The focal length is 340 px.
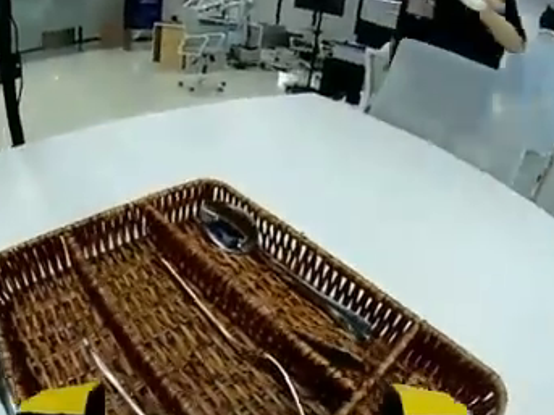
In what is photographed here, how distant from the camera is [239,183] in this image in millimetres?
465

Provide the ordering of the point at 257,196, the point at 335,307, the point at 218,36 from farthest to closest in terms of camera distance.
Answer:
the point at 218,36 → the point at 257,196 → the point at 335,307

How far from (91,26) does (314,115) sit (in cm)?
625.2

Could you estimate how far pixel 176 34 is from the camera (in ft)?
13.691

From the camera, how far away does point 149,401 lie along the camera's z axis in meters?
0.186

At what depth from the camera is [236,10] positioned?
4676 mm

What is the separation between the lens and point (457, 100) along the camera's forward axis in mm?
765

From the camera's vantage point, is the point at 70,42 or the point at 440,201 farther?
the point at 70,42

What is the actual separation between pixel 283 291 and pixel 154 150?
343mm

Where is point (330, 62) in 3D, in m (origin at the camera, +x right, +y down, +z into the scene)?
(0.690, -1.806, 3.934)

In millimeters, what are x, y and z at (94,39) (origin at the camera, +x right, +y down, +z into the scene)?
(-3285, -3253, 5156)

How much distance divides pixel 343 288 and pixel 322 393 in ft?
0.307

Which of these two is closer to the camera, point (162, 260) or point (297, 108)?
point (162, 260)

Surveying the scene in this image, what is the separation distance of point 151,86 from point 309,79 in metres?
2.042

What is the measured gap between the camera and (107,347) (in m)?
0.215

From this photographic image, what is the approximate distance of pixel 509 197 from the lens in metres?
0.615

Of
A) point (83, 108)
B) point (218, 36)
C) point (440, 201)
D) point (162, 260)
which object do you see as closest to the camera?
point (162, 260)

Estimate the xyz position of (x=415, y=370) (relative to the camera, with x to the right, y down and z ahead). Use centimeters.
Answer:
(11.4, 12.5, 23.2)

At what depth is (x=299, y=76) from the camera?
14.704 ft

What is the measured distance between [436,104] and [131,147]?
741 mm

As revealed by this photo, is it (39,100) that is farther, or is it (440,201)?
(39,100)

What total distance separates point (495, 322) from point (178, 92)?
3.764 meters

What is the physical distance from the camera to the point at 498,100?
695mm
